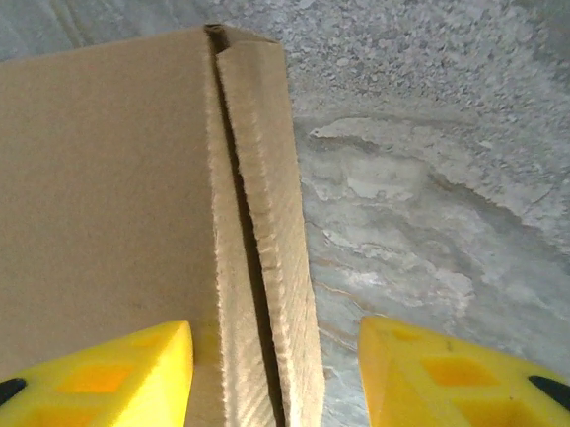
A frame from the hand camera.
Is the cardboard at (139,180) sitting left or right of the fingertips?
Left.
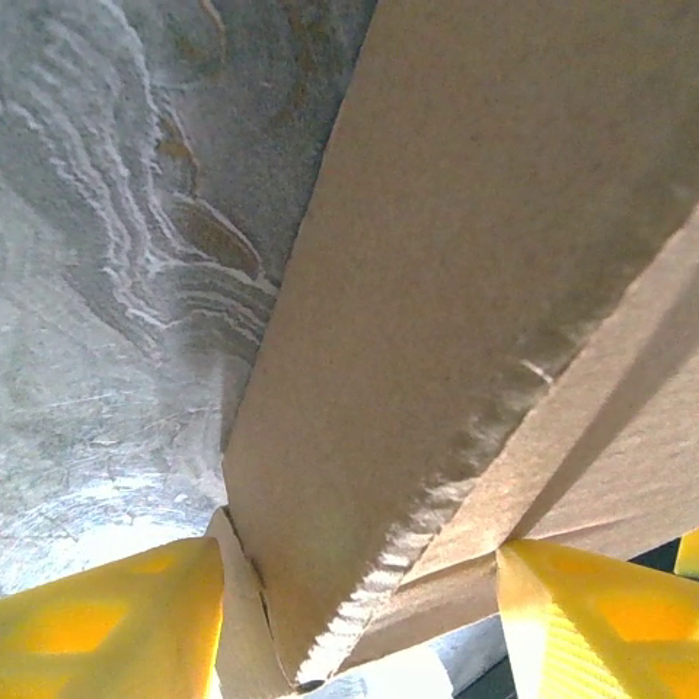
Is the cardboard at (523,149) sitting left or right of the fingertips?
Right.
